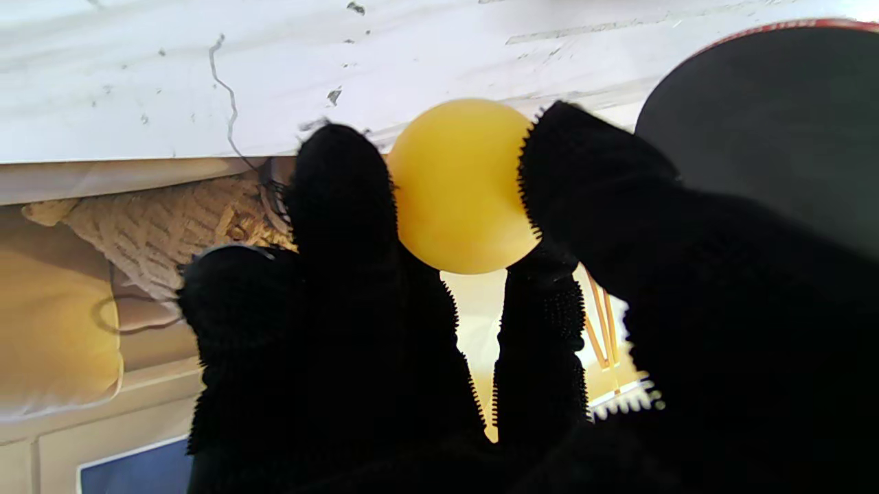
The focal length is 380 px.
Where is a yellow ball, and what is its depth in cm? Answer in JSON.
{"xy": [453, 160], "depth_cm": 9.7}
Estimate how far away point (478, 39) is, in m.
0.273
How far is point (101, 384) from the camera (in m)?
0.359
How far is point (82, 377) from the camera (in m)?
0.356
